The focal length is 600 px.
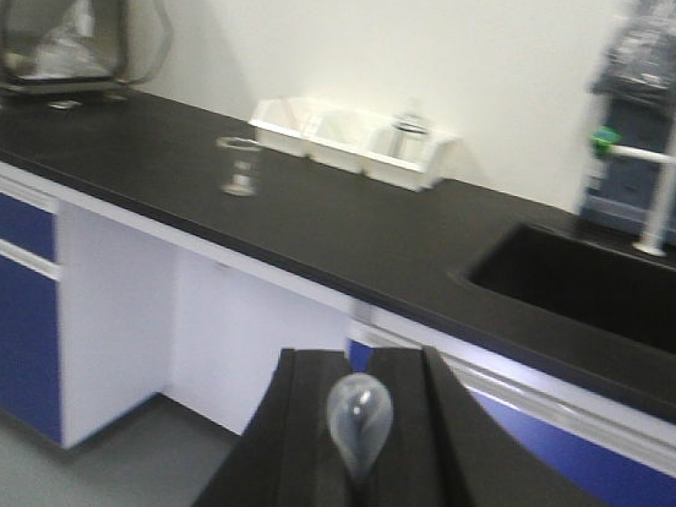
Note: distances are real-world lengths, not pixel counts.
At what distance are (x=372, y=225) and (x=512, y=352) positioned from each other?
0.42 meters

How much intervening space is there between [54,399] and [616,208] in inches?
51.96

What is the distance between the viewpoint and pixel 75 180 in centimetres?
113.0

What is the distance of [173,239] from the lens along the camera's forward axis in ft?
3.45

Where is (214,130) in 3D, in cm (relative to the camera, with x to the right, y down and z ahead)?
(-33.1, -33.3, 163.3)

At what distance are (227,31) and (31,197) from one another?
30.98 inches

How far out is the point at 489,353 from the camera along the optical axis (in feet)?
2.67

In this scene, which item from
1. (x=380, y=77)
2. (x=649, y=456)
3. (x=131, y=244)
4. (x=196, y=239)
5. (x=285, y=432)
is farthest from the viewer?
(x=380, y=77)

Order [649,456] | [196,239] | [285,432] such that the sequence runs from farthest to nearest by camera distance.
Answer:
1. [196,239]
2. [649,456]
3. [285,432]

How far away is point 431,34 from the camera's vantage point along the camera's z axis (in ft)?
4.80

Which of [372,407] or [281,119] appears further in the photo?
[281,119]

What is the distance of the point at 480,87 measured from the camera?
1449 mm

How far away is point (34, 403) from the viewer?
4.728ft

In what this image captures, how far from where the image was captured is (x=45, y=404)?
1420 mm

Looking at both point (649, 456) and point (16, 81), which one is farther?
point (16, 81)

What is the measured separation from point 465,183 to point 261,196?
592 millimetres

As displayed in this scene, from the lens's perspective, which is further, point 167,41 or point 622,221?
point 167,41

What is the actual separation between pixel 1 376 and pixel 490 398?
1193 mm

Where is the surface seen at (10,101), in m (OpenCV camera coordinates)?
(-0.803, -0.376, 1.507)

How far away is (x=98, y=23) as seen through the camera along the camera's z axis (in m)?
1.66

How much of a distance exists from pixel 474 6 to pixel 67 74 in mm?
1081

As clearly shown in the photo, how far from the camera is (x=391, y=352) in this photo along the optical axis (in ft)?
0.39

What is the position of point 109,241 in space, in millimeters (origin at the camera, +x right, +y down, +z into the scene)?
(-496, -26, 1336)
